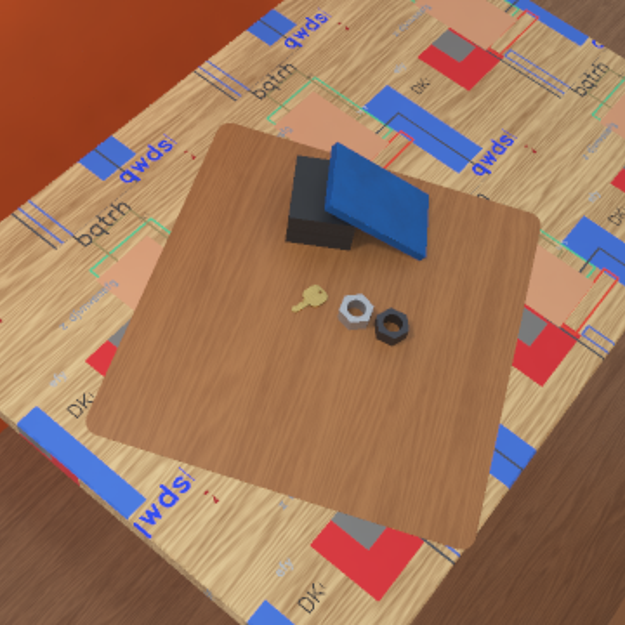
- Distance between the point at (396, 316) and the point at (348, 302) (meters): 0.052
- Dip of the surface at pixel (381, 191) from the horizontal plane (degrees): 31
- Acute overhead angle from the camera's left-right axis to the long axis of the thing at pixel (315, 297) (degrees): 39
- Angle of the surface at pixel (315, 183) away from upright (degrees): 90
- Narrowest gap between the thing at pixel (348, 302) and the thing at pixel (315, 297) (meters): 0.017
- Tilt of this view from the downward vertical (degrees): 31
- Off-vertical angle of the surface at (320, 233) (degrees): 0
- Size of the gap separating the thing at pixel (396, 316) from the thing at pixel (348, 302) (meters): 0.006
